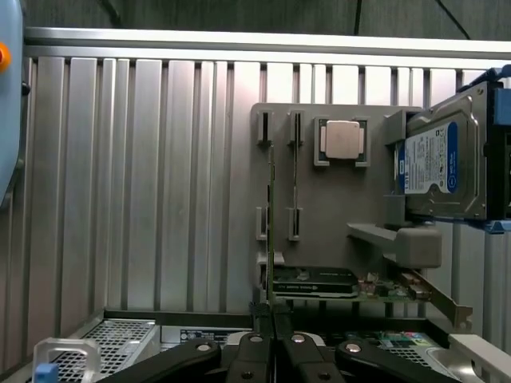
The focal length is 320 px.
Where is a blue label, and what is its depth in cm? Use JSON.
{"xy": [453, 127], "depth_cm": 25.9}
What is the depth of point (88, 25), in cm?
123.4
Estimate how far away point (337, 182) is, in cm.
37.1
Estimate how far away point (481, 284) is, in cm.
37.7
